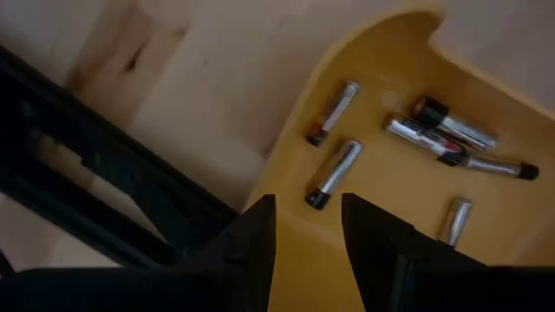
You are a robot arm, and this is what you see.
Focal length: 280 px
Q1. If someone said the silver-and-black battery at pixel [338, 165] is to the right of the silver battery at pixel [460, 209] in this photo, would they be wrong?
A1. yes

Q2. Someone sees this photo reflected in a mirror. Which half, right or left, should they look at to find the part of the yellow tray at pixel [400, 68]?
A2. left

Q3. To approach the silver battery at pixel [460, 209] from the side facing the silver-and-black battery at pixel [338, 165], do I come in from the right or left, in the camera view?
A3. left

